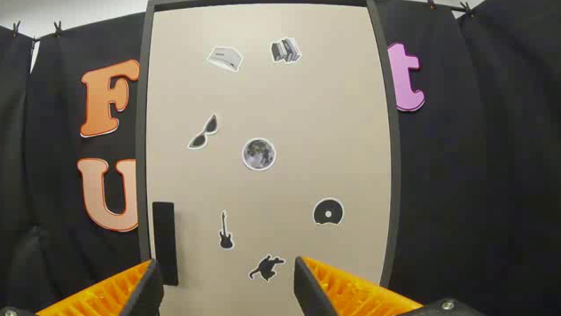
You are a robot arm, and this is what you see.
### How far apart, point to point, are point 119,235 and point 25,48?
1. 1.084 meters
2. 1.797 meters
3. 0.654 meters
1. 1.084 meters

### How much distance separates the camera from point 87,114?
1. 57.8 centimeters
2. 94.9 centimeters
2. 94.9 centimeters

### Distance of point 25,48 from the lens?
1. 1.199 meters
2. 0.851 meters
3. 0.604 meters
2. 0.851 meters

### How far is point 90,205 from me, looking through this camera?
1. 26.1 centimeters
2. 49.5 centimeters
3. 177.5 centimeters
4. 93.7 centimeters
4. 93.7 centimeters

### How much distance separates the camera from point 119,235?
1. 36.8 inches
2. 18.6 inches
1. 36.8 inches

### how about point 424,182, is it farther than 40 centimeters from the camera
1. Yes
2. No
1. Yes

